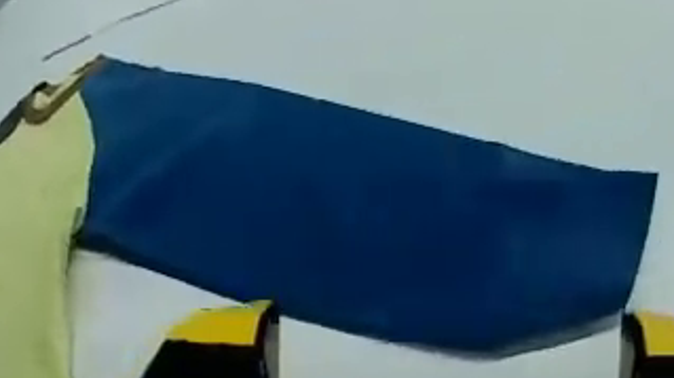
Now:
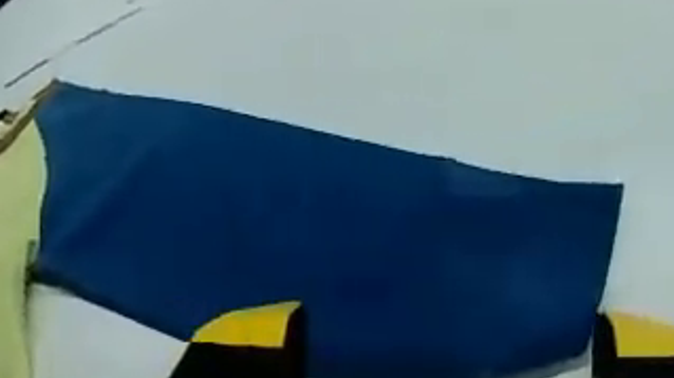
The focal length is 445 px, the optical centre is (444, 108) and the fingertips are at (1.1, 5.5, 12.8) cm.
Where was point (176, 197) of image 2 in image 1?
[232, 169]
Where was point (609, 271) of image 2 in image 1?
[642, 251]
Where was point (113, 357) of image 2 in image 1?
[161, 319]
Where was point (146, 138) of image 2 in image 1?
[197, 114]
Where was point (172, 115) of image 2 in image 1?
[223, 93]
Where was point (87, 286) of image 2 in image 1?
[136, 251]
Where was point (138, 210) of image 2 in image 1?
[192, 180]
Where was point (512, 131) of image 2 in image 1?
[557, 123]
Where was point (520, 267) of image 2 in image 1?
[564, 241]
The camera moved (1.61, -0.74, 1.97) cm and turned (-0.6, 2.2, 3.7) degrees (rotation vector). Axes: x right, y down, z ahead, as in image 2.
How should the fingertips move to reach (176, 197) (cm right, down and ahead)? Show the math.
In image 1: (232, 169)
Lens distortion: too large to triangulate
Estimated depth ≈ 19.5 cm
Right of the camera ≈ -13.7 cm
Down from the camera ≈ 4.6 cm
From the fingertips = (right, down, depth) − fingertips = (-13.7, 4.6, 19.5) − (1.1, 5.5, 12.8) = (-14.8, -0.9, 6.7) cm
Between the fingers? no
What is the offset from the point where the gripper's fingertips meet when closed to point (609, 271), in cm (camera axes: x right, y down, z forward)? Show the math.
In image 1: (642, 251)
Lens distortion: large, but it has little effect on this depth
Corrected for the turn = (642, 251) rotated by (0.6, -2.2, -3.7) degrees = (630, 231)
Shift in y = 231 − 271 = -40 px
Pixels from centre = 231 − 108 = 123 px
Depth = (focal length × move down − pixels from centre × move ahead) / shift = (445 × (-0.74) − 123 × 1.97) / (-40) = (-329.3 − 242.31) / (-40) = -571.61 / (-40) = 14.3 cm
Right of the camera ≈ 5.9 cm
Down from the camera ≈ 5.8 cm
From the fingertips = (right, down, depth) − fingertips = (5.9, 5.8, 14.3) − (1.1, 5.5, 12.8) = (4.8, 0.3, 1.5) cm
Between the fingers? no
